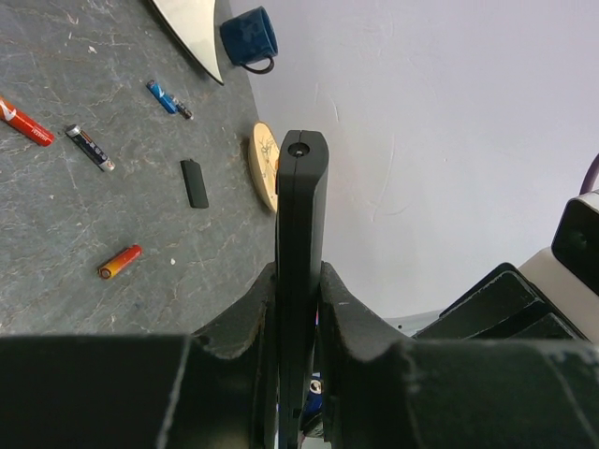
Estimate the camera's range to the dark battery at 90,148. Use a full sentence.
The range from the camera to the dark battery at 90,148 is 27.8 centimetres.
Depth reading at the point at 431,146? Use a full sentence.
The distance from the camera to the point at 431,146 is 78.4 centimetres.
Which has the larger distance to the camera, the point at 175,326 or the point at 191,74? Use a full sentence.
Between the point at 191,74 and the point at 175,326, the one that lies farther from the camera is the point at 191,74.
Quick one: depth of the point at 499,16? Use a full sentence.
Looking through the camera, the point at 499,16 is about 73.2 centimetres away.
How far back from the lens is the point at 241,252? Use a full sentence.
The camera's distance to the point at 241,252 comes out to 53.1 centimetres.
20 centimetres: is the point at 108,60 farther than that from the camera?
Yes
